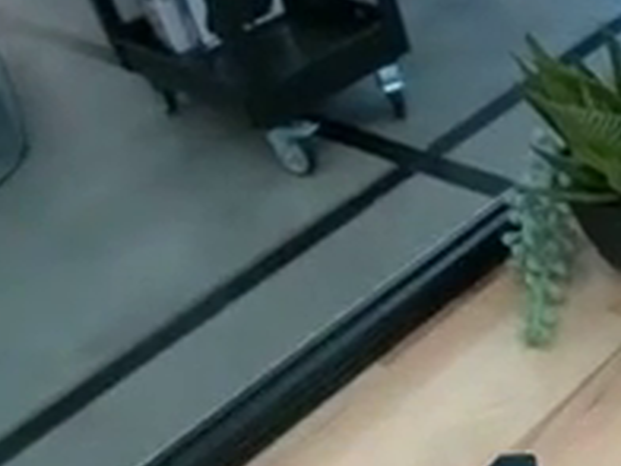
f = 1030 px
Check if the spot at (486, 93) is closer to camera than the spot at (587, 125). Answer yes or no. Answer: no
the depth at the spot at (556, 261) in centimetres? Number only. Answer: 49
How far back from the lens is the spot at (302, 423) in centimetres? Number only. Answer: 47
What depth does the camera see the spot at (613, 309) at in centimetres? Number only. Answer: 47
